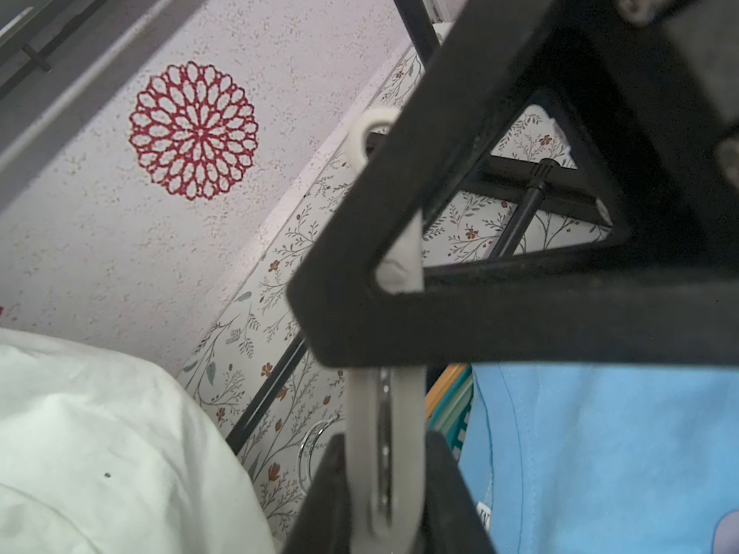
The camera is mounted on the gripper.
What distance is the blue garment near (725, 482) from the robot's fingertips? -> Roughly 17.3 centimeters.
